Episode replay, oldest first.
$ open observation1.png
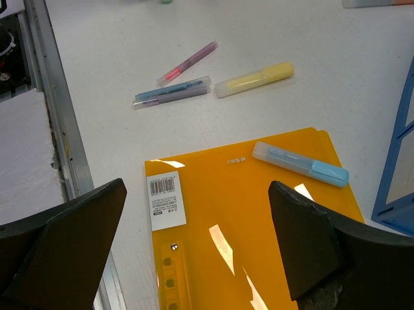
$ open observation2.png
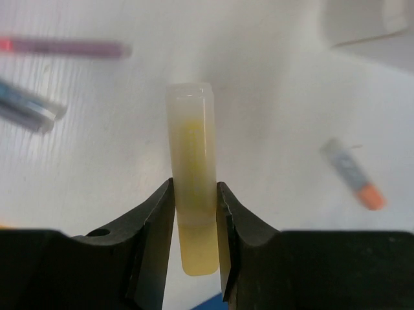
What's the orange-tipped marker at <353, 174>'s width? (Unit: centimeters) 2.6
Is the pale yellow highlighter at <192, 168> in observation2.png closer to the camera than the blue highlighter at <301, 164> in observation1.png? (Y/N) Y
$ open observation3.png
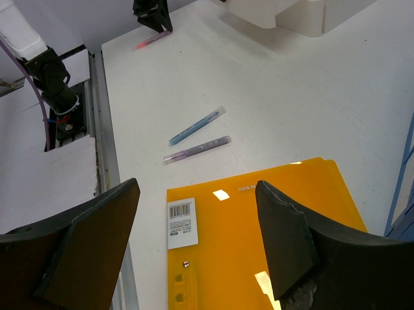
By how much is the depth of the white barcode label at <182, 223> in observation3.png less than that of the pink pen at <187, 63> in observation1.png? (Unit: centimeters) 6.0
